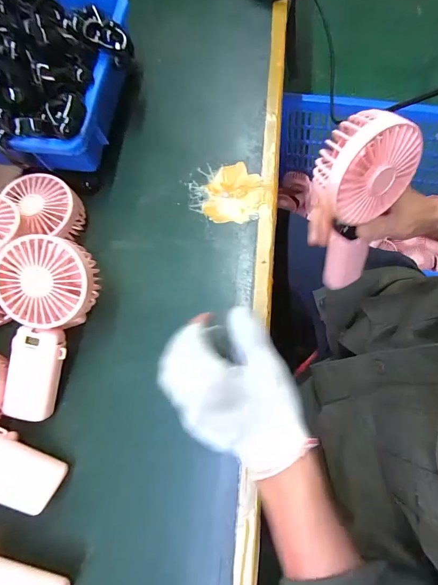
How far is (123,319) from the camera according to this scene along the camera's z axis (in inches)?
15.66

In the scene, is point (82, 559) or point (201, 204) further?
point (201, 204)

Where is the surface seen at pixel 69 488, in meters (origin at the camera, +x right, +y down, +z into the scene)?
(-0.140, 0.191, 0.347)

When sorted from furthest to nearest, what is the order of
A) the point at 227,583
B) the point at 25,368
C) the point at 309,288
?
the point at 309,288 > the point at 25,368 > the point at 227,583

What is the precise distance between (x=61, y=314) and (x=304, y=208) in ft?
3.000

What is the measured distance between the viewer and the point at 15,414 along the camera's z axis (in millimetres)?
358

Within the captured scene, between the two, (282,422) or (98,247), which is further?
(98,247)

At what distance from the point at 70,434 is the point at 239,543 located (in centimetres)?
20.3

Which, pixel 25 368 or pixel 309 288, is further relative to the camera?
pixel 309 288

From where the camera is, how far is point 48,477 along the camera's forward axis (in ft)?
1.100

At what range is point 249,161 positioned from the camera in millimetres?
425

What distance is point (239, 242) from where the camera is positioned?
0.395 m

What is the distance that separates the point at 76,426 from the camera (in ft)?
1.215

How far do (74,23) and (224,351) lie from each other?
1.420 feet

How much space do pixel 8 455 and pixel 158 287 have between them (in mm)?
207

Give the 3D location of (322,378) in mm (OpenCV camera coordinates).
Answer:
(141, 112, 408)

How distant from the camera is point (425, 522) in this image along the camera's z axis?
0.213 m

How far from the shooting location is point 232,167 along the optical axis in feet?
1.405

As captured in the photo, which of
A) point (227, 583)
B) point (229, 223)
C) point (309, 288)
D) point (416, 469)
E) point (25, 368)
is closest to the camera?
point (416, 469)

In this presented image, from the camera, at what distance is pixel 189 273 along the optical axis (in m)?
0.393

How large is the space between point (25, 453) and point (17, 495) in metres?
0.034

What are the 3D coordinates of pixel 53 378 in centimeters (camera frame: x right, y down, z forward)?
(-16.0, 8.6, 35.9)

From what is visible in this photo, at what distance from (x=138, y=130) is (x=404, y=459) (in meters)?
0.495
